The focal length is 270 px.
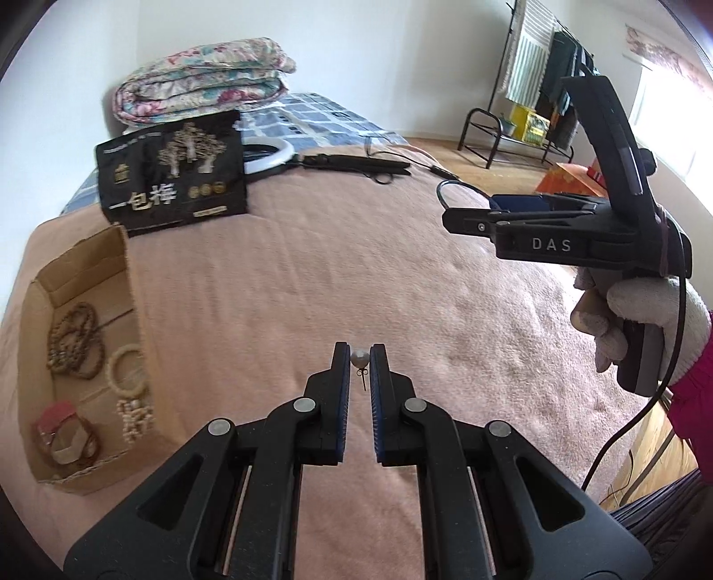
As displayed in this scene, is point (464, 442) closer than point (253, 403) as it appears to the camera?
Yes

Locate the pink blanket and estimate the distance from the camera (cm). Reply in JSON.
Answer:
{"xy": [311, 277], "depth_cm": 29.8}

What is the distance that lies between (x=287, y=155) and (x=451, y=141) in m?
1.96

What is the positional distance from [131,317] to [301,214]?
0.26m

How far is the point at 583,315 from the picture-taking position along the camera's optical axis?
13.6 cm

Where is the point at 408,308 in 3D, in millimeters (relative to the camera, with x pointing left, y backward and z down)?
(-53, -283, 28)

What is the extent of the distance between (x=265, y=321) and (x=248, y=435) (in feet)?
0.64

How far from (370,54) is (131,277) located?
1.78 metres

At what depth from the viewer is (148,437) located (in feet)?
0.47

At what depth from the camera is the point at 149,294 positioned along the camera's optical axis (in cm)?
24.6

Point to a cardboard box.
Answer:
(111, 254)

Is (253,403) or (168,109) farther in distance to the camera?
(168,109)

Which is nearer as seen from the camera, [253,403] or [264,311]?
[253,403]

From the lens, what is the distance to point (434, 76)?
4.950ft

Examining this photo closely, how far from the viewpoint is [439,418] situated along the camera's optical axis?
0.225 feet

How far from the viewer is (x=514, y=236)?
0.12 metres

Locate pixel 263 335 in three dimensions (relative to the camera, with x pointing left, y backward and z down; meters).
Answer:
(0.086, -0.239, 0.050)

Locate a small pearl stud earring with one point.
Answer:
(358, 358)

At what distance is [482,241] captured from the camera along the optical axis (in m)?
0.39

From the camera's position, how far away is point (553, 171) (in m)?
1.24
